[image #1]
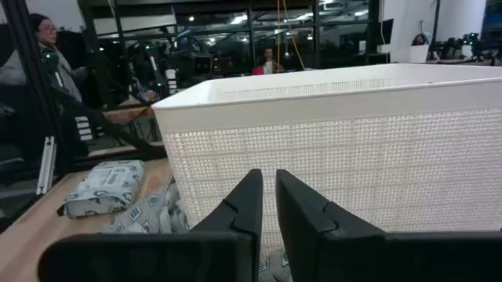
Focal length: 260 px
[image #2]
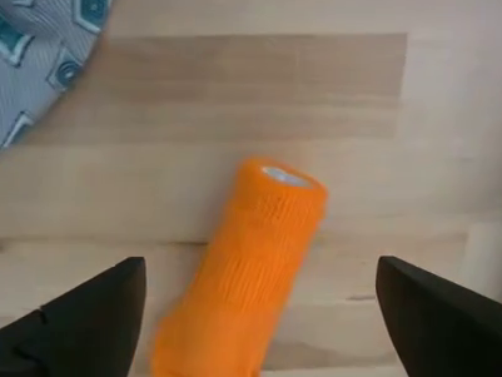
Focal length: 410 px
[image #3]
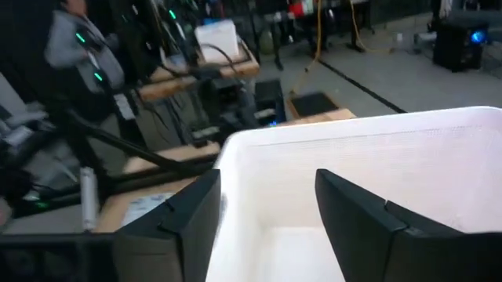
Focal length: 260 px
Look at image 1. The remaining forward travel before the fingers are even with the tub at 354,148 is 12.3 cm.
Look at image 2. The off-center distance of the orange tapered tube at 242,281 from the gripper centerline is 0.7 cm to the left.
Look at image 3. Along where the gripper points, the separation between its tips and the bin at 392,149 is 25.5 cm.
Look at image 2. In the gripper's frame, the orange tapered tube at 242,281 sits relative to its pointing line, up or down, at 4.0 cm down.
